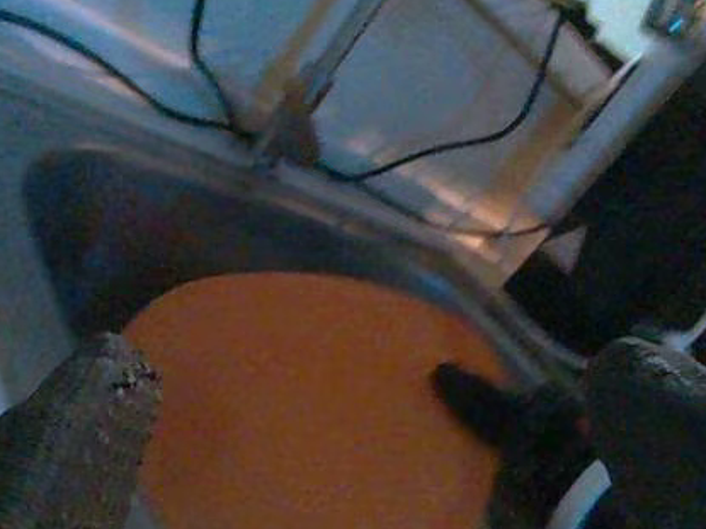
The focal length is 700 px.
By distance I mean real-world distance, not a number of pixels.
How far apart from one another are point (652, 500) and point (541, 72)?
0.688 metres

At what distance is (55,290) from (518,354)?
1.530ft

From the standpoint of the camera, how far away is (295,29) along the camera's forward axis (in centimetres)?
55.5

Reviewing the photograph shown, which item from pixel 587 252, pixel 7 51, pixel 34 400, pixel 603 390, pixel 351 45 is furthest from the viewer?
pixel 587 252

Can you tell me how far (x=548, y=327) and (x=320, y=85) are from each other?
344mm

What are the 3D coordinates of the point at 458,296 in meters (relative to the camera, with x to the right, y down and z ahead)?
(0.099, 0.033, 0.662)

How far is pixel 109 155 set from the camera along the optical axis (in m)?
0.407

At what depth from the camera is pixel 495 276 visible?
0.780 meters

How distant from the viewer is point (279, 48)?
22.09 inches

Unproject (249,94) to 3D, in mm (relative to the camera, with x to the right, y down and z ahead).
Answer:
(-84, -134, 562)

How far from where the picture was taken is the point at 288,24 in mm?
548

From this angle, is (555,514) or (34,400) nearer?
(34,400)

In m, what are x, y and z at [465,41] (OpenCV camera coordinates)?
(0.101, -0.201, 0.656)

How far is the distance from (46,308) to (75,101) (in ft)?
0.692

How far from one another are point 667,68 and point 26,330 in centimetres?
56.4

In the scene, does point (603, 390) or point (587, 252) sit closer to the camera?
point (603, 390)

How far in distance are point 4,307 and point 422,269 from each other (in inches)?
17.90

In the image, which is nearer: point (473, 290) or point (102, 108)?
point (102, 108)

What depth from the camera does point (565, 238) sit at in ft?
2.311

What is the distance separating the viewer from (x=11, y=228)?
0.286m

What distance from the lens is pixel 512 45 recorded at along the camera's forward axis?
26.86 inches

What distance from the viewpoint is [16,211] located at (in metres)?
0.298

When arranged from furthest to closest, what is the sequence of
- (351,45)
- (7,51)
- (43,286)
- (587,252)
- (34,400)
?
(587,252) → (351,45) → (7,51) → (43,286) → (34,400)
